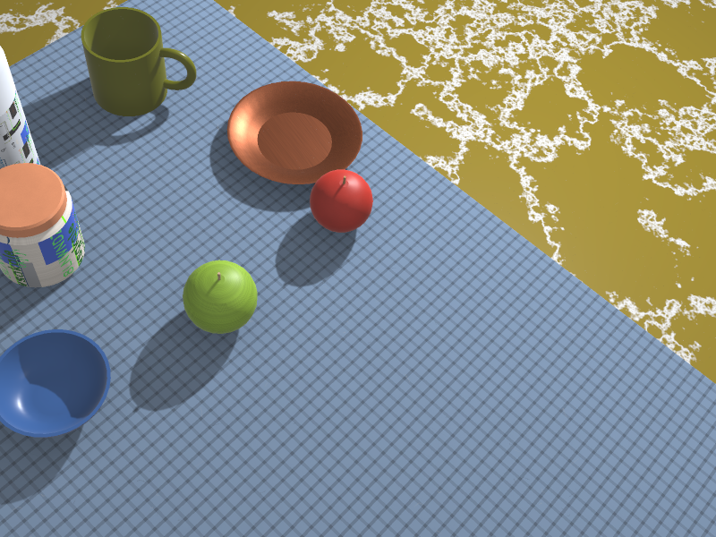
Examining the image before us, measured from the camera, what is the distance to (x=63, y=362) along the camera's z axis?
78.1 cm

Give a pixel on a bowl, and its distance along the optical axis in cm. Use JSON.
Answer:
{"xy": [52, 383], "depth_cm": 77.2}

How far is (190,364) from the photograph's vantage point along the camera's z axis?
800mm

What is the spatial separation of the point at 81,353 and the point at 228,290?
0.143 m

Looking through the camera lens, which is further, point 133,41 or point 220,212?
point 133,41

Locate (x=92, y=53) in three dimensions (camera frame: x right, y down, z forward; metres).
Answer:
(-0.270, -0.219, 0.883)

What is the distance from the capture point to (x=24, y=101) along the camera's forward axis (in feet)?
3.099

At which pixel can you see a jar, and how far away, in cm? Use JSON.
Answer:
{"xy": [38, 226], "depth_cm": 75.0}

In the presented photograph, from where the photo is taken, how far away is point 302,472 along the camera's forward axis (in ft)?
2.483

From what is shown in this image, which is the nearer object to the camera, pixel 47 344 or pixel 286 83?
pixel 47 344

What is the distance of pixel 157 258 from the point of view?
2.810 feet

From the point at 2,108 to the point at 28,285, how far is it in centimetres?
17.2

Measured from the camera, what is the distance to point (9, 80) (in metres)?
0.736

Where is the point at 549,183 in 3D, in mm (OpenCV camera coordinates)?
(420, -186, 1911)

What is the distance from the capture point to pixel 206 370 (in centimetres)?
79.8

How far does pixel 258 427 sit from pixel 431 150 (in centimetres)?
124.6

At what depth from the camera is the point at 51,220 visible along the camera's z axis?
2.485ft

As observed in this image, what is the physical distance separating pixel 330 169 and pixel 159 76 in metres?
0.210

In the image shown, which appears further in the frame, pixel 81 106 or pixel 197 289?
pixel 81 106
